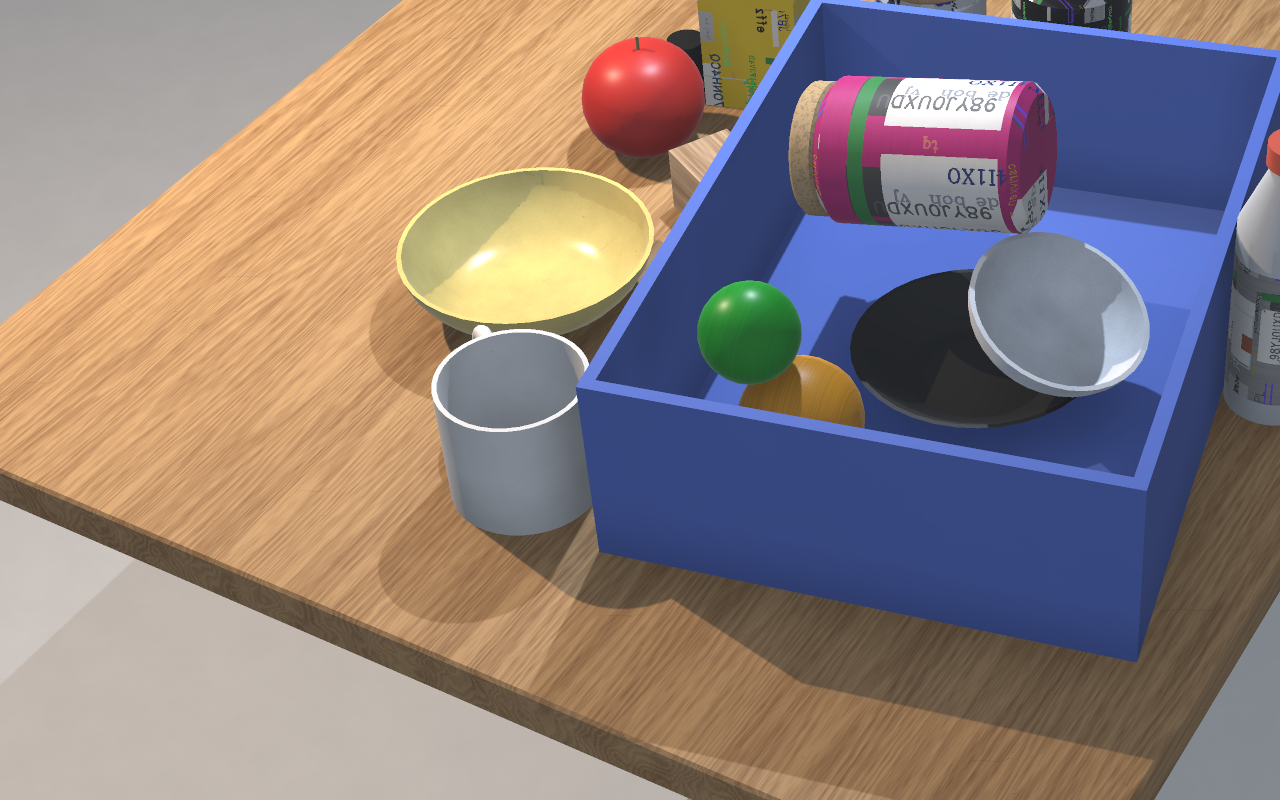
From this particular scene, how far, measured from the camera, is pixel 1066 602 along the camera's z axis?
4.086 feet

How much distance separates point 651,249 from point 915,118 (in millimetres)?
249

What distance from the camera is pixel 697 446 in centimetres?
127.2

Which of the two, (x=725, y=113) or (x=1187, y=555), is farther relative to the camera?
(x=725, y=113)

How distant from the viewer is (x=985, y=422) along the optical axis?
4.529 ft

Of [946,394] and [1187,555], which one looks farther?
[946,394]

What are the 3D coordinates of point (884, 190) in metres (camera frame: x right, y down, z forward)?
(0.139, -0.119, 1.385)

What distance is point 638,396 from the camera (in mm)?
1266

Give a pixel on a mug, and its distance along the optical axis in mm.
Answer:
[515,461], 1334 mm

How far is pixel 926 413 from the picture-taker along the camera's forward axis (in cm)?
139.5

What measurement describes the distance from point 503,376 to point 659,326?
104 mm

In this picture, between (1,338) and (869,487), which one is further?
(1,338)

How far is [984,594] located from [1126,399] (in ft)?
0.663

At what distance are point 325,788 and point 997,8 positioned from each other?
909 millimetres

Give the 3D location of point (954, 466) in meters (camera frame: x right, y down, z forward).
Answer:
(0.157, 0.033, 1.213)

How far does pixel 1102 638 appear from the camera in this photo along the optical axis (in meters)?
1.252

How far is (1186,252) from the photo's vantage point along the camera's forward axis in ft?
4.937

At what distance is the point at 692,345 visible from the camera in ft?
4.657
